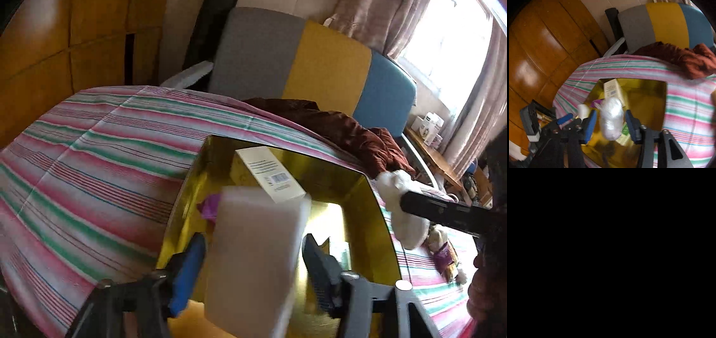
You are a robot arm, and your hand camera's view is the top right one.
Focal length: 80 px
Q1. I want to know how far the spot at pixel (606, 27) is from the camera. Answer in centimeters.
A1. The camera is 104.1 centimeters from the spot at pixel (606, 27).

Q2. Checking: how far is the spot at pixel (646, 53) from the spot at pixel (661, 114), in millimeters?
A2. It comes to 436 millimeters.

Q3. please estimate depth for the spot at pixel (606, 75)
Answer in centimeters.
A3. About 44.4 centimeters from the camera.

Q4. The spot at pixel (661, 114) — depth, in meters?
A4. Roughly 0.193 meters.

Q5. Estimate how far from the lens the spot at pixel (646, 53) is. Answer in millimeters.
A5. I'd say 465 millimeters.

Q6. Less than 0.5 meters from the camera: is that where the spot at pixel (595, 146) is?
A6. yes

